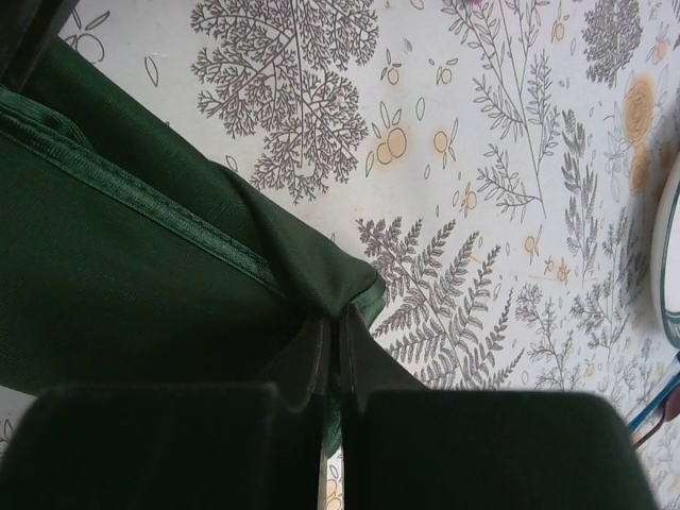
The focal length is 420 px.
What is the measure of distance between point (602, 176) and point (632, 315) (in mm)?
128

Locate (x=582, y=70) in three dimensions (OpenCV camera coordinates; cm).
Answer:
(13.1, -10.2, 22.2)

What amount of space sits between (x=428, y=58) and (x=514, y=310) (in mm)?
140

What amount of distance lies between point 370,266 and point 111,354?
0.095 m

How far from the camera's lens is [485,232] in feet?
0.667

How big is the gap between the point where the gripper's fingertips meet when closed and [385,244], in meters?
0.039

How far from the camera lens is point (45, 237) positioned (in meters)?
0.101

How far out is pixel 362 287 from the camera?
0.155m

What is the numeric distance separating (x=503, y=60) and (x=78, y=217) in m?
0.182

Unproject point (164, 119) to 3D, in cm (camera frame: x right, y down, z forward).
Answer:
(-5.0, -4.0, 11.8)

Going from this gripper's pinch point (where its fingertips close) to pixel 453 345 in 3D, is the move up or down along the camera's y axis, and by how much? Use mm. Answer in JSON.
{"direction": "down", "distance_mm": 24}

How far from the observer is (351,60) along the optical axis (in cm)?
14.7

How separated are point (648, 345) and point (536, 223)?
212 mm

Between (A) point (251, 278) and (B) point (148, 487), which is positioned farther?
(A) point (251, 278)

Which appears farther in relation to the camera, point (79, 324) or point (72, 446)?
point (79, 324)

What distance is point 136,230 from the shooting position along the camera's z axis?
4.43 inches

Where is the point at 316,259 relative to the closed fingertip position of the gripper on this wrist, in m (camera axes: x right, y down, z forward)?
(-0.007, -0.019, -0.010)

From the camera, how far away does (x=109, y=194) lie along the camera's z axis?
0.108 metres

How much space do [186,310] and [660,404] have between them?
439mm

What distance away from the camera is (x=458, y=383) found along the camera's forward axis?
215mm

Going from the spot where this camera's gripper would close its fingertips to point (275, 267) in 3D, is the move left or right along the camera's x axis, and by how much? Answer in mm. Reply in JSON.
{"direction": "left", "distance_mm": 19}

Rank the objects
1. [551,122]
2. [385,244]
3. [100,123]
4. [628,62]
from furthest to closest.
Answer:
1. [628,62]
2. [551,122]
3. [385,244]
4. [100,123]

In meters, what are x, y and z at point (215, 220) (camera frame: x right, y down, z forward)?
(-0.037, -0.012, 0.124)

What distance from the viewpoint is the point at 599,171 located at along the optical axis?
251 mm

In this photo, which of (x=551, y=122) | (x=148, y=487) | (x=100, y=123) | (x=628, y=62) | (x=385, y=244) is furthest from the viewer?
(x=628, y=62)

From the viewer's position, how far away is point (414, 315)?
0.617ft
